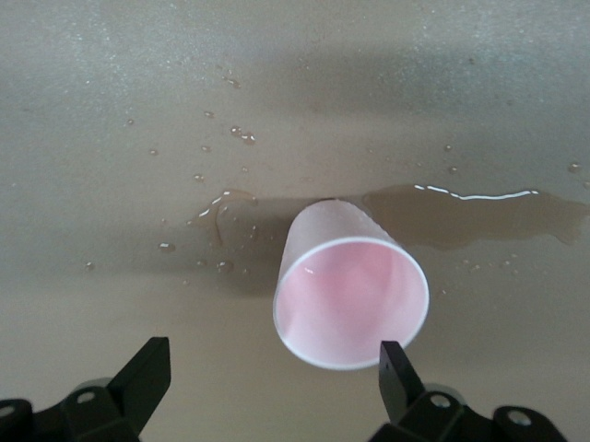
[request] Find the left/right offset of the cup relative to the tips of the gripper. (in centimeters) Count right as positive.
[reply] +5.0
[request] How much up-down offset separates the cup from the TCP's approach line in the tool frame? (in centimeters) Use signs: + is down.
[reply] -3.2
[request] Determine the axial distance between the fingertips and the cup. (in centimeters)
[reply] 9.0
